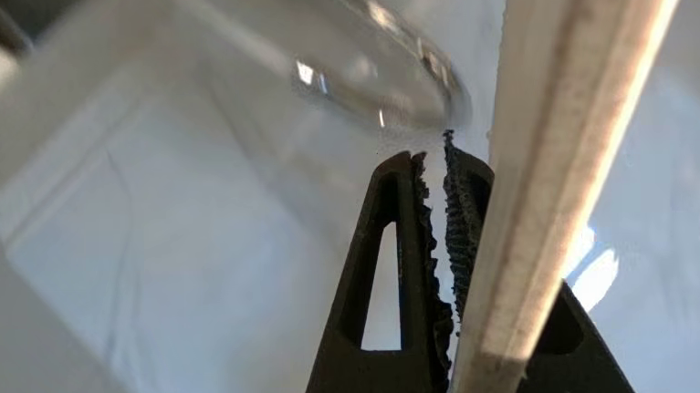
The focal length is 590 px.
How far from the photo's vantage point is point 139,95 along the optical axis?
0.618m

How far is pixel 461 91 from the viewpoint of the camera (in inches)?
22.98

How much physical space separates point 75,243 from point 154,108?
0.157 meters

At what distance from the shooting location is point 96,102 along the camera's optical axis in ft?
1.994

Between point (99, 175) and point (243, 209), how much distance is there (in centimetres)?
15.1

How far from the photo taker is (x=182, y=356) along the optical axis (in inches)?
22.91

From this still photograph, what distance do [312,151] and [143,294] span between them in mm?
218

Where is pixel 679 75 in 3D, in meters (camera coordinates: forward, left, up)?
(0.591, -0.341, 0.126)

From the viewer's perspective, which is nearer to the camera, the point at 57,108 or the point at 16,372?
the point at 16,372

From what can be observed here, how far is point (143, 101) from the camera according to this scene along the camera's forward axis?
61.7 cm

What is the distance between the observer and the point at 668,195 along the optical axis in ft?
1.886

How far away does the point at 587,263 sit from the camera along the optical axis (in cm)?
57.1

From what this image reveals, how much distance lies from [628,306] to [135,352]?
48.3 centimetres

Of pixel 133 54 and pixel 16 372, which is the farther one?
pixel 133 54

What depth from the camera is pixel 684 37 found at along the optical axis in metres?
0.591

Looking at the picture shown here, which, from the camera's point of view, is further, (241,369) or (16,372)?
(241,369)

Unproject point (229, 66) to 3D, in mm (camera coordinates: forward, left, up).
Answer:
(616, 125, 135)

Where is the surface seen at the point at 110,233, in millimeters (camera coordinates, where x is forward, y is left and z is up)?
(601, 239, -37)

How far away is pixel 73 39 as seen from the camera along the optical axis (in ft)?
1.758

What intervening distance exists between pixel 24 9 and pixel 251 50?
20.4 centimetres

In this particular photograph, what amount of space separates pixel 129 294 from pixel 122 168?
128mm
